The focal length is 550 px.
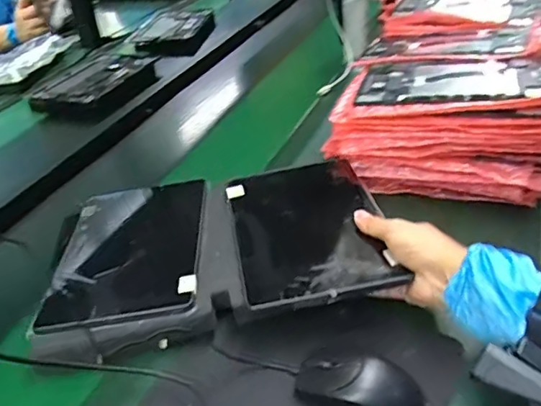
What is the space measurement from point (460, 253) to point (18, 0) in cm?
129.0

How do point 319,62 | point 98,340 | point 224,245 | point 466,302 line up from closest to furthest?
point 466,302 < point 98,340 < point 224,245 < point 319,62

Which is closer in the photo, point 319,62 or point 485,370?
point 485,370

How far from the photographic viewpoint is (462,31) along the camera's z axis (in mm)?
954

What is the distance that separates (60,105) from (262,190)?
1.946ft

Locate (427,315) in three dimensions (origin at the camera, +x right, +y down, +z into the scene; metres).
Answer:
(0.164, 0.117, 0.577)

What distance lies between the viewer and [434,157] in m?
0.718

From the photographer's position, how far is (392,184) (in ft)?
2.493

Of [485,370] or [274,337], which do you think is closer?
[485,370]

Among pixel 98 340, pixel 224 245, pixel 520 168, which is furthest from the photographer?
pixel 520 168

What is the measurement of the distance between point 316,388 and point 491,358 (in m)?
0.150

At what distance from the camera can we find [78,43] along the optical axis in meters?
1.325

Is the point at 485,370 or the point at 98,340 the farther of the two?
the point at 98,340

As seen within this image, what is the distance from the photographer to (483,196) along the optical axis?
0.736 m

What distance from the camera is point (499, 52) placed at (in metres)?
0.773

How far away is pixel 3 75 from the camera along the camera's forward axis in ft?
3.911

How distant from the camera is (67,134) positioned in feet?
3.650

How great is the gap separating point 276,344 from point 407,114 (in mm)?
339

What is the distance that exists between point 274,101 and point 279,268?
22.97 inches

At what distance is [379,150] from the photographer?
731mm

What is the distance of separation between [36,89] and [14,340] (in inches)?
28.48

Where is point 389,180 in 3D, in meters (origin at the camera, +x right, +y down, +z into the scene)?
(0.162, -0.031, 0.755)

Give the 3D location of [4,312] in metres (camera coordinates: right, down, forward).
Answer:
(-0.343, 0.141, 0.713)
